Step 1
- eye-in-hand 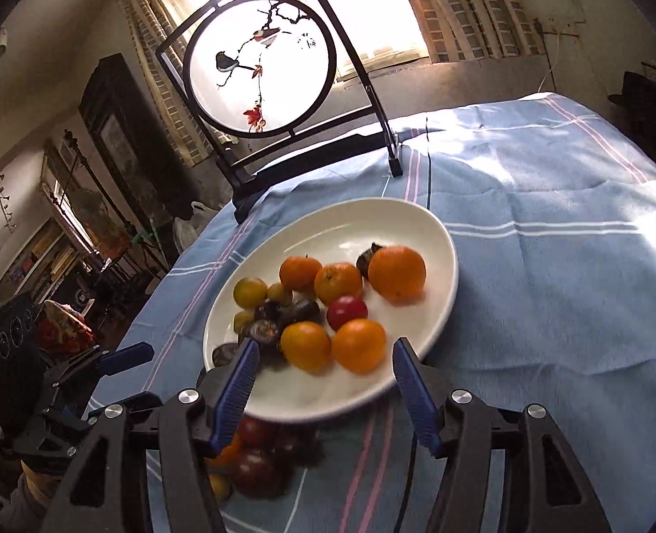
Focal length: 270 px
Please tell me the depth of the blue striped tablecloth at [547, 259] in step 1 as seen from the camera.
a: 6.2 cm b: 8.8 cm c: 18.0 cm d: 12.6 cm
c
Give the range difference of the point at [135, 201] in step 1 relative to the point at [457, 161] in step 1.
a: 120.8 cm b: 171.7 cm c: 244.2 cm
a
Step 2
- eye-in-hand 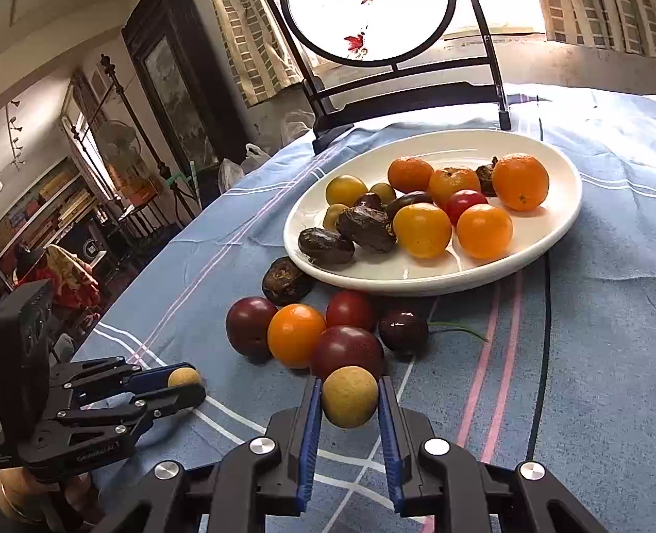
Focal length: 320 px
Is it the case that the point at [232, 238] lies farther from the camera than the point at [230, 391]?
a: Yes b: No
a
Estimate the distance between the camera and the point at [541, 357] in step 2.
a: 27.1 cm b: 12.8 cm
b
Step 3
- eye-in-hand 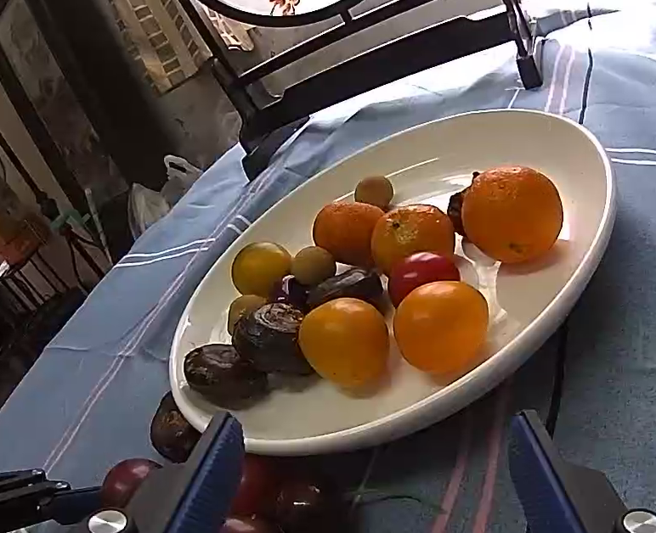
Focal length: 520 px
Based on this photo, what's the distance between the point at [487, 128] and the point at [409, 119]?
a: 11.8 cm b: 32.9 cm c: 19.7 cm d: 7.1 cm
c
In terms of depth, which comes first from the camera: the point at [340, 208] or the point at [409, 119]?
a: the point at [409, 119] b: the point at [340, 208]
b
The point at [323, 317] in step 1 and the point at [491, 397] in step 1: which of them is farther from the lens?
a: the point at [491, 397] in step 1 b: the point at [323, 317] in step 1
b
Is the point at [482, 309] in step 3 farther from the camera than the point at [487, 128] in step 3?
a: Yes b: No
b
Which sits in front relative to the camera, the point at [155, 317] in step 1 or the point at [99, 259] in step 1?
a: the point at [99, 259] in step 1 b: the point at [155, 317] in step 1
b
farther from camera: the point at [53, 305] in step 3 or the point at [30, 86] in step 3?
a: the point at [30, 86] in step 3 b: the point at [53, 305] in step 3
b
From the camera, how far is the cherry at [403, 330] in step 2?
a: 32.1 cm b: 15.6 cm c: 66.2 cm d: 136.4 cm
b
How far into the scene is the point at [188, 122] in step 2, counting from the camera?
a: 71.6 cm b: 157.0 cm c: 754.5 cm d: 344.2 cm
b
